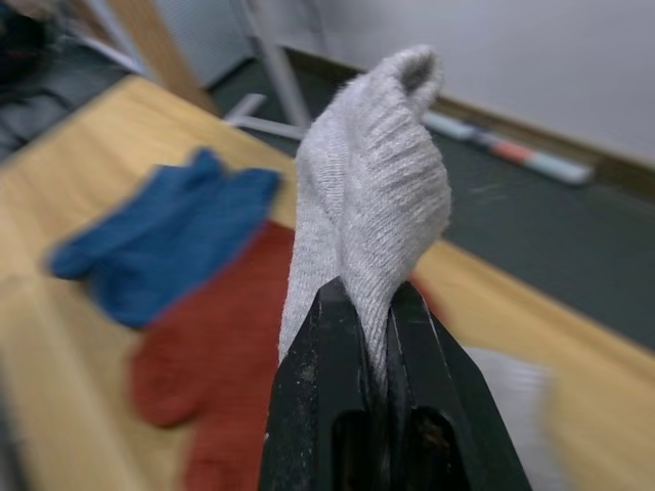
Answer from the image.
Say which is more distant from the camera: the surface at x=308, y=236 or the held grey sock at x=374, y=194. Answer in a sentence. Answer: Depth comparison of the surface at x=308, y=236 and the held grey sock at x=374, y=194: the farther is the surface at x=308, y=236.
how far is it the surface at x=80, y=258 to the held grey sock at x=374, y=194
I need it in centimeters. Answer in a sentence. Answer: The distance from the surface at x=80, y=258 to the held grey sock at x=374, y=194 is 35.1 cm.
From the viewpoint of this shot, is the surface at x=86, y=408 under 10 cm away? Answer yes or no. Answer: no
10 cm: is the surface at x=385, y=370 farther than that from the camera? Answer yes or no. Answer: no
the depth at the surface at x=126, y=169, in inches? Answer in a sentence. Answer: From the lens, the surface at x=126, y=169 is about 18.2 in away.
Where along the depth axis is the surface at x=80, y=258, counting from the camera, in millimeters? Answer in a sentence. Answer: The surface at x=80, y=258 is at a depth of 345 mm.
